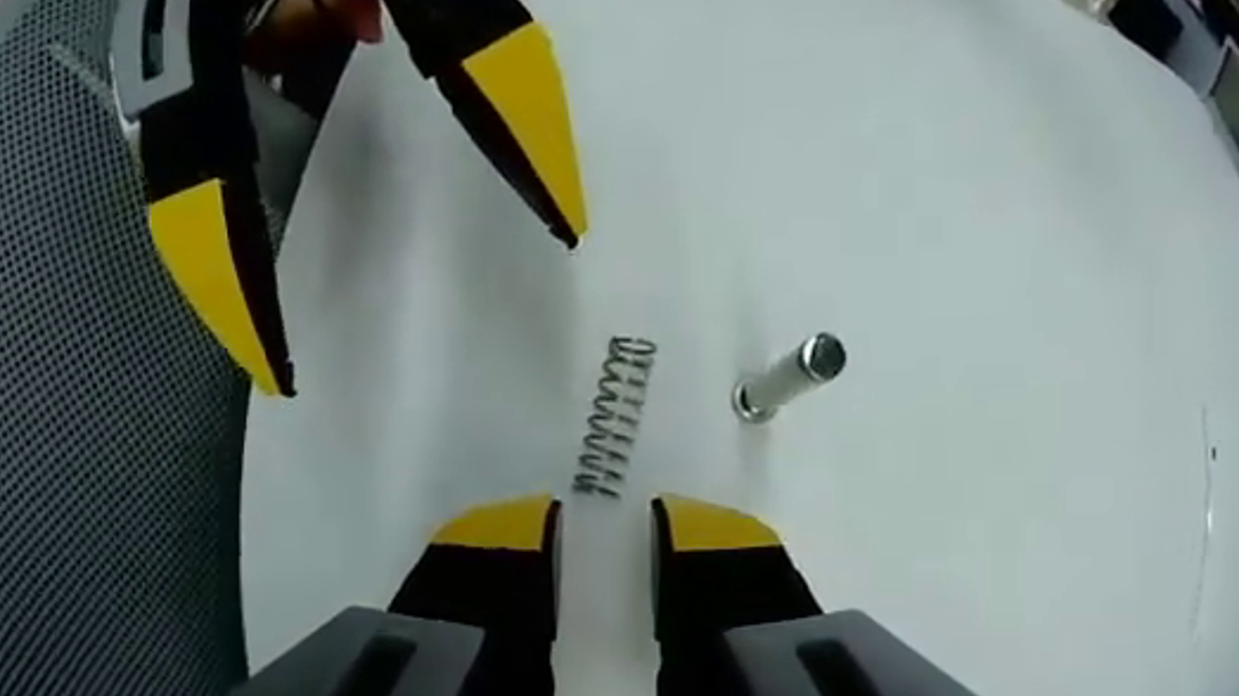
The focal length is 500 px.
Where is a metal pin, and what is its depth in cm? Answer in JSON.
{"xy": [818, 361], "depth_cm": 10.5}
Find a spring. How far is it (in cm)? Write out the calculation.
Position in the image: (619, 403)
Edge pixels: (595, 493), (636, 340)
Size in the image = sqrt((636 - 595)**2 + (493 - 340)**2) = 158 px
True size ~ 5.2 cm
Depth = focal length * true size / size in the image = 500 * 5.2 / 158 = 16.5 cm
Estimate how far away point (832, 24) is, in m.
0.24
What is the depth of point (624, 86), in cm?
21.7
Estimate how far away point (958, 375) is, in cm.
15.8
